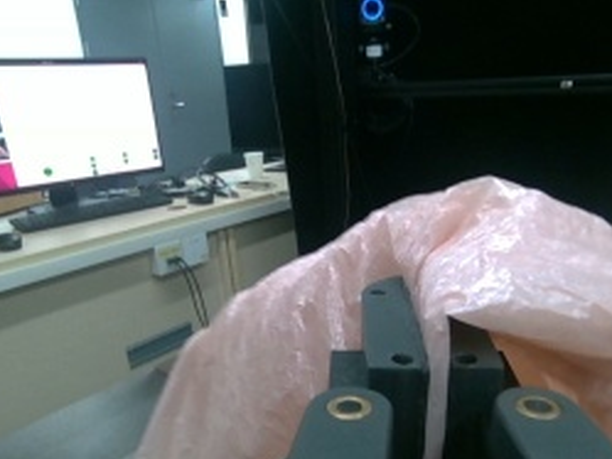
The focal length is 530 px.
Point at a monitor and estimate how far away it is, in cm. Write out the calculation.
Location: (40, 123)
Edge pixels: (34, 60), (34, 190)
Apparent span = 190 - 60 = 130 px
Actual span ≈ 35.4 cm
Depth = focal length × actual span / apparent span = 530 × 35.4 / 130 = 144.3 cm
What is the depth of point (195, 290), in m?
1.600
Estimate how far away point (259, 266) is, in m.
1.775
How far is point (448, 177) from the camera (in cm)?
146.7
